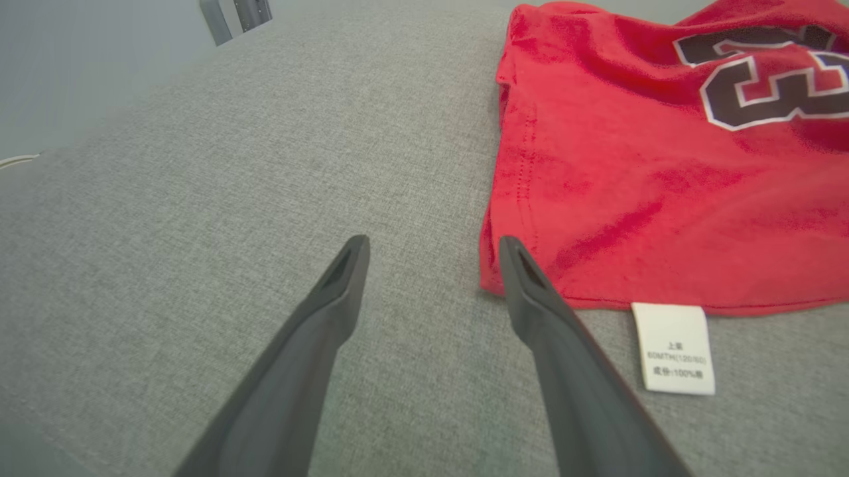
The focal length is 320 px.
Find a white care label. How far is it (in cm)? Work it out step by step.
Location: (670, 323)
Edge pixels: (667, 305), (680, 393)
Span in the image = sqrt((680 - 667)^2 + (393 - 305)^2) = 89 px
True span: about 3.1 cm
Distance from the camera = focal length * true span / span in the image = 320 * 3.1 / 89 = 11.1 cm
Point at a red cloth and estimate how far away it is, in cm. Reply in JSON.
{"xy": [670, 199], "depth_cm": 15.3}
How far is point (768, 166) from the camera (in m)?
0.169
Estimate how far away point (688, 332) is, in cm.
11.7
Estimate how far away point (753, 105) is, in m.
0.181
